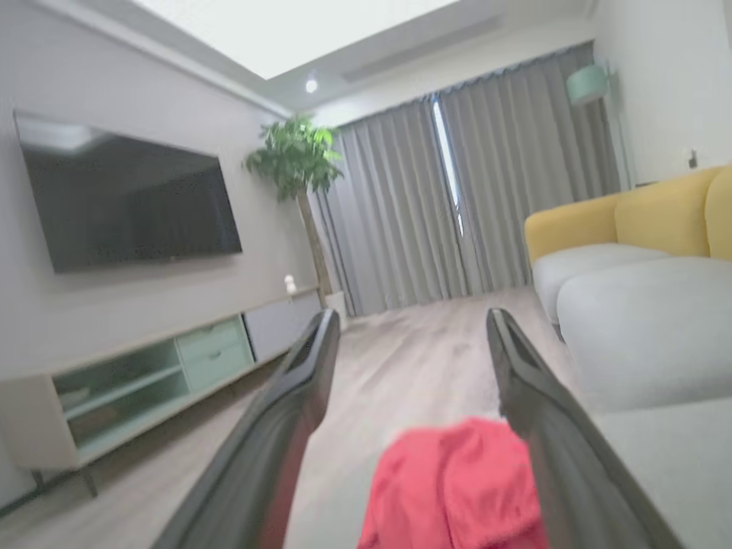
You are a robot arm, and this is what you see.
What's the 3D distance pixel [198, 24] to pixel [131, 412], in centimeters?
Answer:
Straight line: 244.7 cm.
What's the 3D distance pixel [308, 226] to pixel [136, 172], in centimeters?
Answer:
Straight line: 153.9 cm.
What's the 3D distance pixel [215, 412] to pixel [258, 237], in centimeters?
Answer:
Straight line: 154.7 cm.
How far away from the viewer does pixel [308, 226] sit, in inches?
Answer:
It's 141.1 in away.
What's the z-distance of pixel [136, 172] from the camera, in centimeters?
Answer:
Depth: 225.1 cm.
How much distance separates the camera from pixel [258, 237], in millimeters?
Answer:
It's about 3240 mm away.
